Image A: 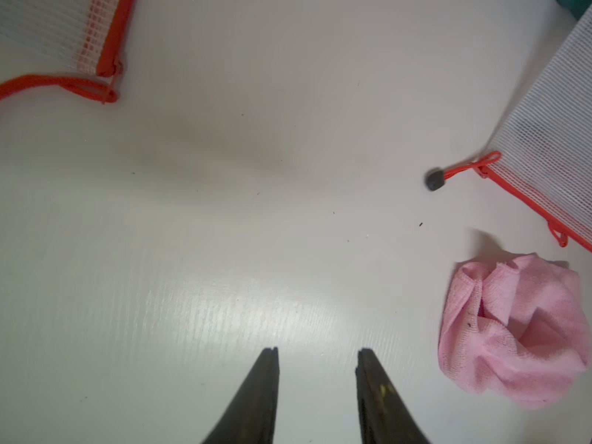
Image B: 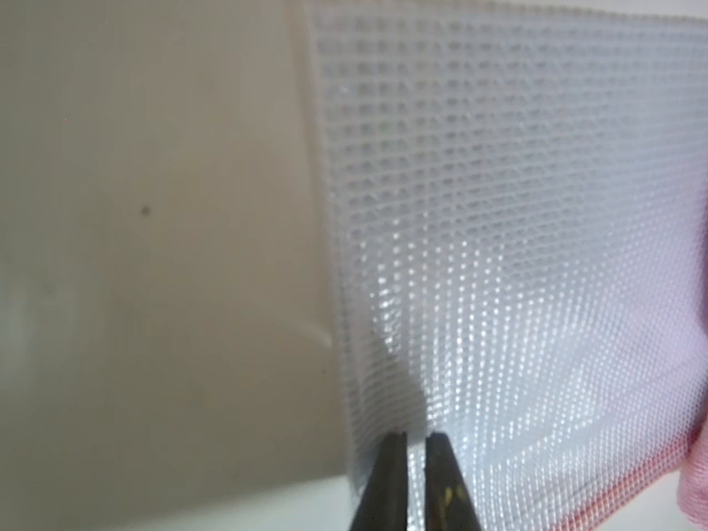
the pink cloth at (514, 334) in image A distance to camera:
26.1cm
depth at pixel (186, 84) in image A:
15.1cm
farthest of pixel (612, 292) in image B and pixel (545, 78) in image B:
pixel (612, 292) in image B
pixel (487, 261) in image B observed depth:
8.3cm
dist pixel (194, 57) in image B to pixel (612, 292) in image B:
11.3cm
